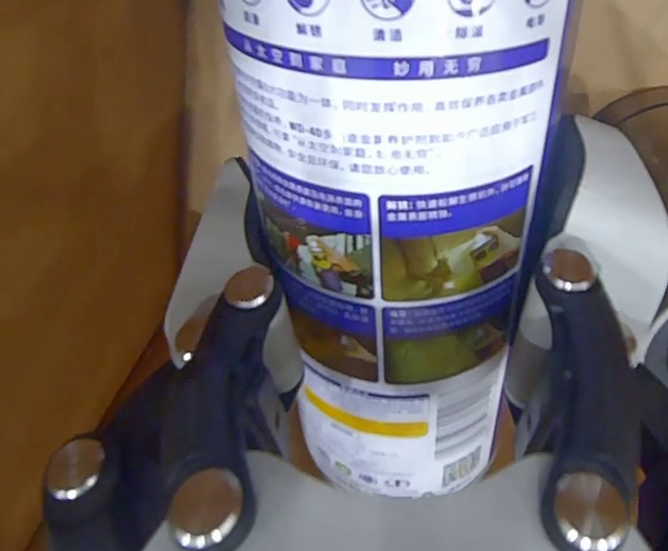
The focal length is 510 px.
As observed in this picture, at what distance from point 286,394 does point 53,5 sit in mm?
83

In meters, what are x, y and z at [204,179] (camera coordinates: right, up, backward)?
(-0.043, 0.031, -0.171)

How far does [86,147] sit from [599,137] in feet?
0.358

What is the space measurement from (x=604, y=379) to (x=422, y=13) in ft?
0.181

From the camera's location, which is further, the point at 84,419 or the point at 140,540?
the point at 84,419

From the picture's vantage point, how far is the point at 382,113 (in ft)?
0.221

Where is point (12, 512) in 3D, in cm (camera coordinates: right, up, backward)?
(-7.3, -5.3, -13.6)

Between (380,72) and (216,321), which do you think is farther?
(216,321)

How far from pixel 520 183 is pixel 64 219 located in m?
0.097

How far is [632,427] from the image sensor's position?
0.065 metres

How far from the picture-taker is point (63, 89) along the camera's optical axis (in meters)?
0.102

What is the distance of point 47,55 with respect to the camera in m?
0.095

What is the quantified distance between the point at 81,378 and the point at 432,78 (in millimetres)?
128

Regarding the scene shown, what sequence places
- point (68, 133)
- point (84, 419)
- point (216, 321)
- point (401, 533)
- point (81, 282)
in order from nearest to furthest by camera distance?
point (401, 533)
point (216, 321)
point (68, 133)
point (81, 282)
point (84, 419)

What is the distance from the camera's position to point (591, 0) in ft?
0.351

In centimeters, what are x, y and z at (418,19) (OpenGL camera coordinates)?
(0.9, 3.0, -5.6)

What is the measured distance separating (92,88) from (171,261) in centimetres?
8.1

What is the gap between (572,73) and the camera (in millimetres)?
121

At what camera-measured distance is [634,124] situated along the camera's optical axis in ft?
0.367

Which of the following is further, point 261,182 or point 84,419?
point 84,419

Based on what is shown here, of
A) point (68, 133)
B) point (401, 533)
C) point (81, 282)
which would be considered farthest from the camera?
point (81, 282)

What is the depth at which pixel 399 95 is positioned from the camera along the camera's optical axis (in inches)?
2.55

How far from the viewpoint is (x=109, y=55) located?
112 millimetres
